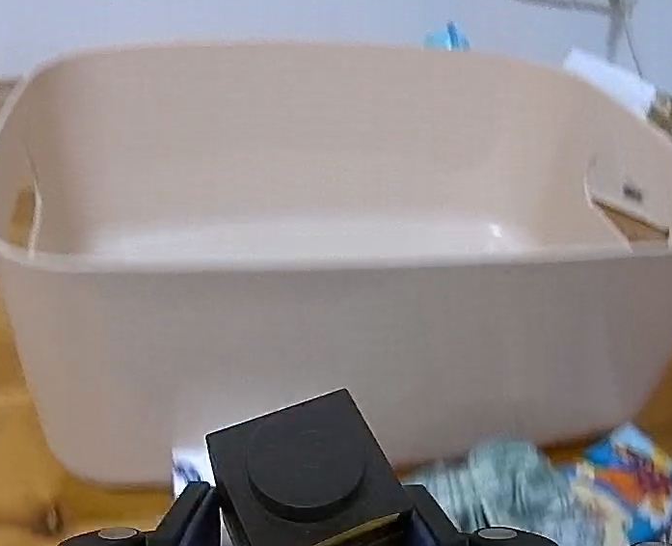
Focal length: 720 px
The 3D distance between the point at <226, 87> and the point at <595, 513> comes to 0.27 m.
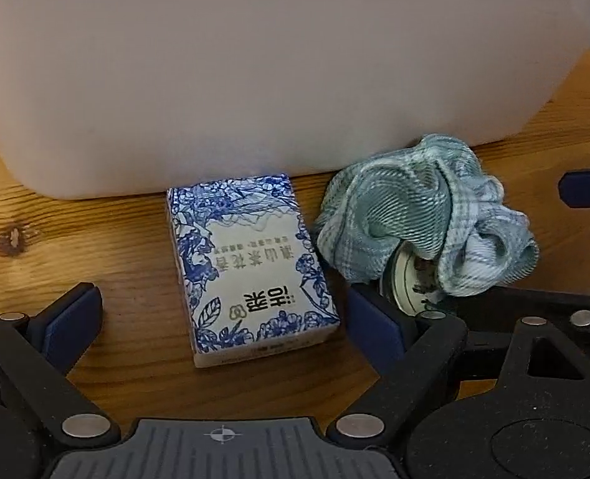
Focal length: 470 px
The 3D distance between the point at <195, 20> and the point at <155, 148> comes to 0.05 m.
